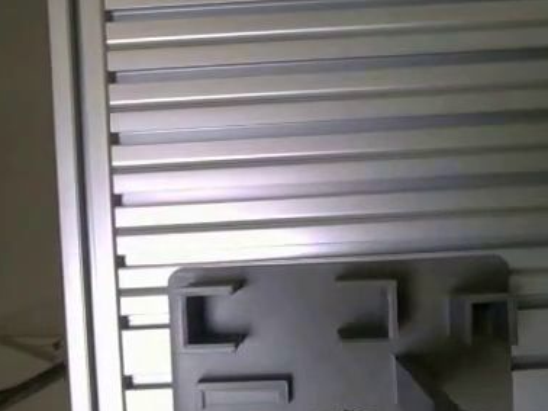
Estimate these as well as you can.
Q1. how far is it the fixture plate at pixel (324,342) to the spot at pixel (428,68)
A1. Just about 186 mm.

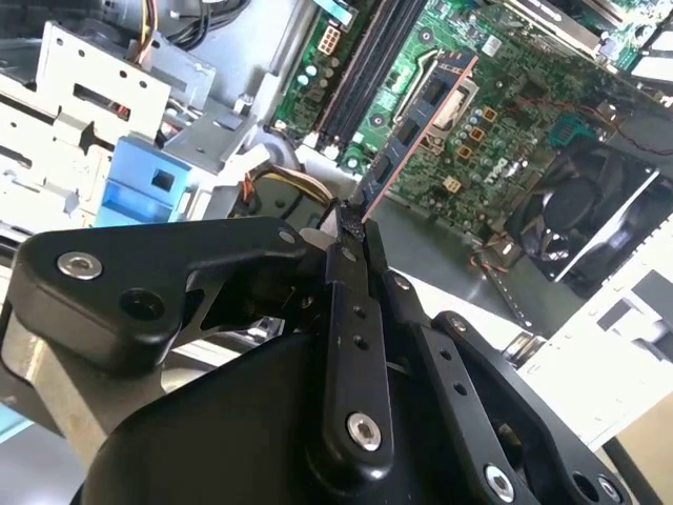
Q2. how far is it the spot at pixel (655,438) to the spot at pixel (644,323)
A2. Just about 2019 mm.

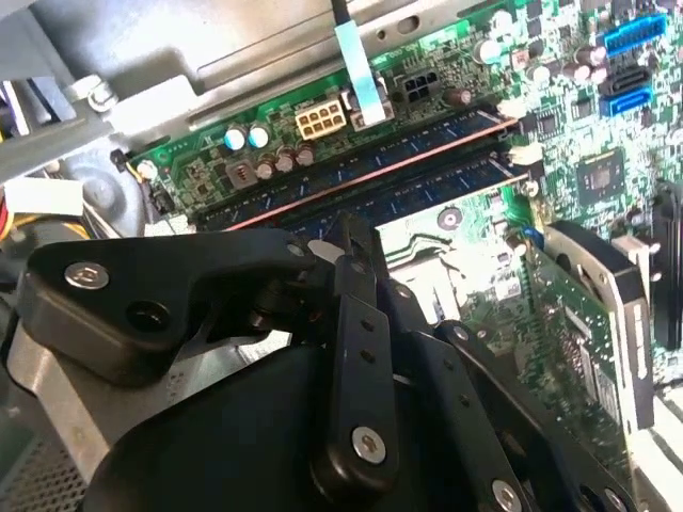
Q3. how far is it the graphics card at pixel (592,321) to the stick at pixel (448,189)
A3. Just about 75 mm.

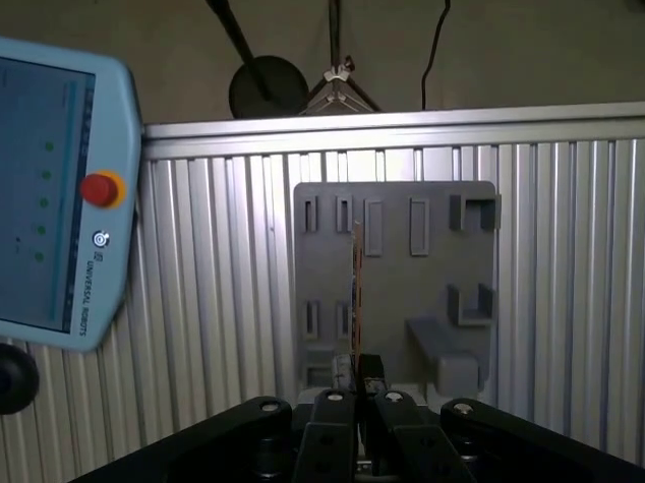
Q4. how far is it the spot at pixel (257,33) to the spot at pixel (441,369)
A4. Just about 1246 mm.

